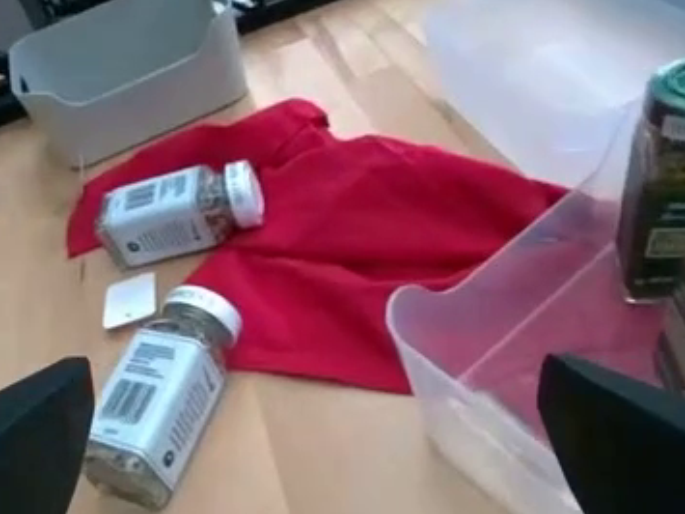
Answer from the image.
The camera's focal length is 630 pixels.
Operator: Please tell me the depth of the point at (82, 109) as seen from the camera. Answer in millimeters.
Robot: 490
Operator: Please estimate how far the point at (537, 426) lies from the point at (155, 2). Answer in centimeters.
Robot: 51.0
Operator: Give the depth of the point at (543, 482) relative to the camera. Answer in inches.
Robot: 8.8
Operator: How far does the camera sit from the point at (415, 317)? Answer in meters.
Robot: 0.265
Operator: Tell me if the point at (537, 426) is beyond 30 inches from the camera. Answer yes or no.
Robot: No.
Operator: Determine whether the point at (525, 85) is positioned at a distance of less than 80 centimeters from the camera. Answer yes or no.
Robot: Yes.
